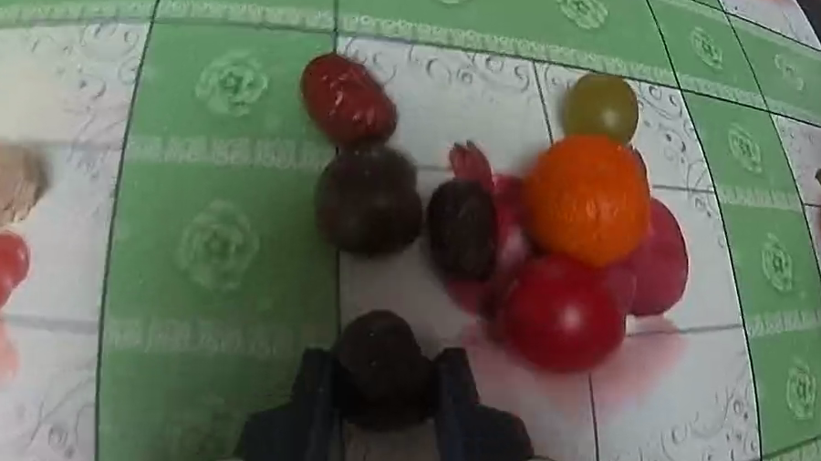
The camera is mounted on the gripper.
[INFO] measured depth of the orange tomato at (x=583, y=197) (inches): 5.1
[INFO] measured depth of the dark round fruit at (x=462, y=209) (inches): 5.3
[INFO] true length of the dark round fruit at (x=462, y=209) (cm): 2.4
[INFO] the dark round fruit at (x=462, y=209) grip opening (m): 0.017
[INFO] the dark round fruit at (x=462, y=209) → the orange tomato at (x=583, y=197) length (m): 0.030
